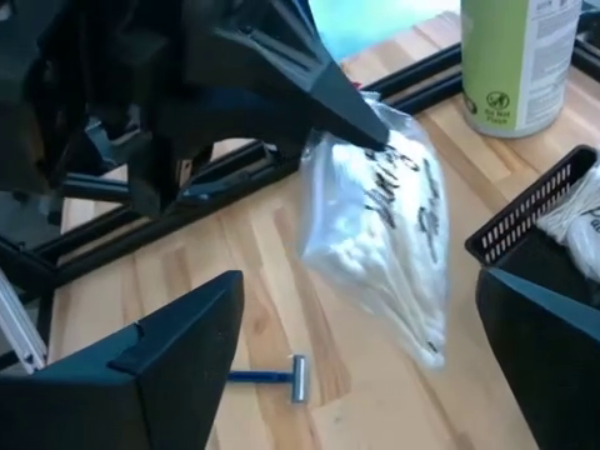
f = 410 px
### Range to the spot at x=591, y=198 in inches? Format: JSON
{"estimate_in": 12.4}

### what is distance between the spot at x=55, y=76 and the white crinkly packet seen at x=385, y=238
(Unit: inches) Format: JSON
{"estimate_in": 4.3}

### Farther one, the white crinkly packet seen at x=385, y=238 or the spot at x=141, y=425? Format: JSON
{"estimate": "white crinkly packet seen at x=385, y=238"}

